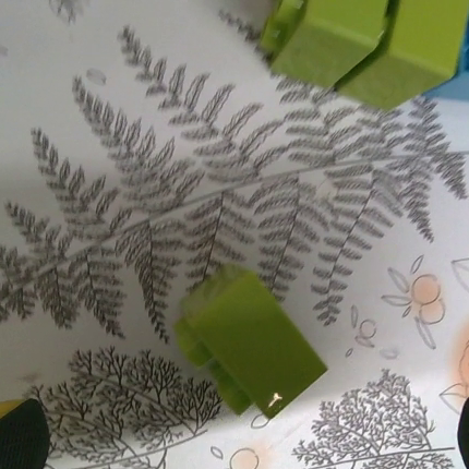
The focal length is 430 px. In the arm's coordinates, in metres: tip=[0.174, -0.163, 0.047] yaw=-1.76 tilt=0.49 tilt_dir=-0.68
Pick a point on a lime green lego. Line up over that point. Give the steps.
Lime green lego: at (233, 329)
Where the gripper would land: (245, 408)
Offset right in the picture ≈ -0.003 m
Offset up in the picture ≈ 0.019 m
Picture right, in the arm's axes = (cos(yaw), sin(yaw)) = (cos(-1.76), sin(-1.76)) = (-0.188, -0.982)
Picture up, in the arm's axes = (-sin(yaw), cos(yaw)) = (0.982, -0.188)
Move = offset right × picture right + offset up × picture up = -0.003 × (-0.188, -0.982) + 0.019 × (0.982, -0.188) = (0.019, -0.001) m
New position = tip + move = (0.174, -0.163) + (0.019, -0.001) = (0.193, -0.164) m
Distance to move = √(0.019² + (-0.001)²) = 0.019 m
Lined up to begin with (within 0.02 m)? 0.019 < 0.02, so yes
